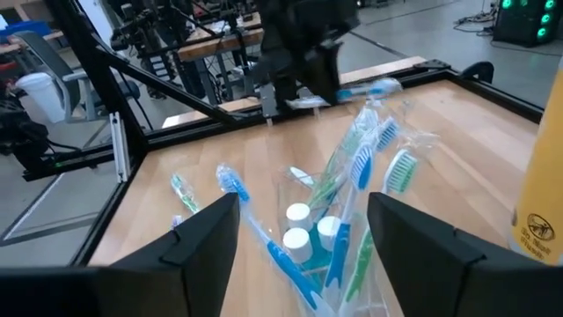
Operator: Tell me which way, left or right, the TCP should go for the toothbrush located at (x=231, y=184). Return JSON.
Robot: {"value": "left"}
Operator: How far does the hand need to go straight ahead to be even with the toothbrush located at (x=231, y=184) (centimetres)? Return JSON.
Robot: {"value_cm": 9.6}
